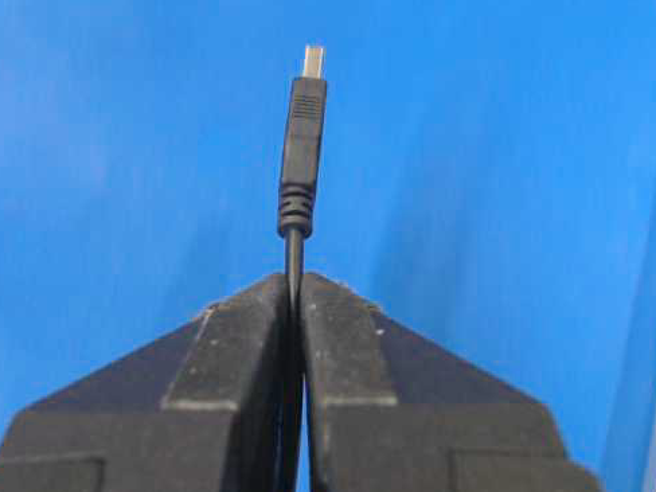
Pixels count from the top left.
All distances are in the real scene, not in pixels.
Query: What is the direct line distance between the spot at (96, 78) and the spot at (597, 184)?
Result: about 0.148 m
Query: Estimate depth: the spot at (93, 261).
Result: about 0.230 m
Query: Estimate how far from the lens the spot at (96, 78) is.
Result: about 0.257 m
Query: Depth reading at the spot at (597, 184)?
Result: about 0.249 m
